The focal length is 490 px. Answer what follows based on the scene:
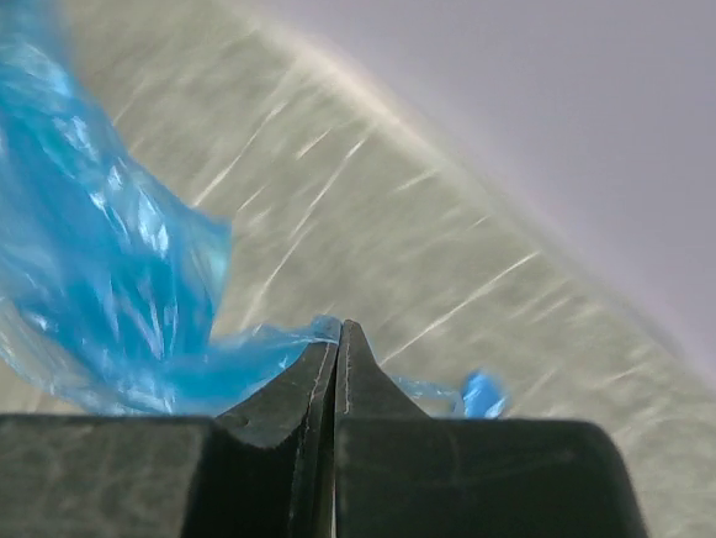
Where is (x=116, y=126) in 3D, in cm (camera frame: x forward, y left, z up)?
(51.2, 25.7, 15.1)

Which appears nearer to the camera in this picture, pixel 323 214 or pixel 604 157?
pixel 604 157

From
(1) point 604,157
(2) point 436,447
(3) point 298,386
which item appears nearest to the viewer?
(2) point 436,447

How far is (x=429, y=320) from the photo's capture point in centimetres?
50.8

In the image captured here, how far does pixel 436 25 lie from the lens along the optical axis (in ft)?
1.597

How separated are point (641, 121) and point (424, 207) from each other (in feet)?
0.750

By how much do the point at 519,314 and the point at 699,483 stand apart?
25.7cm

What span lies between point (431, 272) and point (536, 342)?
0.138m

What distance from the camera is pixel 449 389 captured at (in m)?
0.485

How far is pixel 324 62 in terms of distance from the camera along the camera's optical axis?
60.6 cm

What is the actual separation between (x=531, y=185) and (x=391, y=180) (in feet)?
0.530

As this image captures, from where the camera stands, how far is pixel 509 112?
50.3 cm

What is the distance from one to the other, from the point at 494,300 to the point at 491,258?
1.98 inches

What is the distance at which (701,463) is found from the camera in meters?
0.516

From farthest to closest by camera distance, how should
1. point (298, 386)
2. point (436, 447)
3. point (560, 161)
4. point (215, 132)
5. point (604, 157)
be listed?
point (215, 132)
point (560, 161)
point (604, 157)
point (298, 386)
point (436, 447)

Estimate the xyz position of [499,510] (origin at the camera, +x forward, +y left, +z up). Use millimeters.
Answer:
(30, -9, -15)

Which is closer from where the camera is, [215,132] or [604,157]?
[604,157]

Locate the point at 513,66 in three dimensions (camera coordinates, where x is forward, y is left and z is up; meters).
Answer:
(0.461, -0.149, 0.194)

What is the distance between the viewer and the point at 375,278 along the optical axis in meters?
0.512

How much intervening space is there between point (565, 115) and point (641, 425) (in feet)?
1.109

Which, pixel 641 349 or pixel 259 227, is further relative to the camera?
pixel 641 349

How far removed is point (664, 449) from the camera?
51.2cm

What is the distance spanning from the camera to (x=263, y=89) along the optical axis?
57.0 centimetres
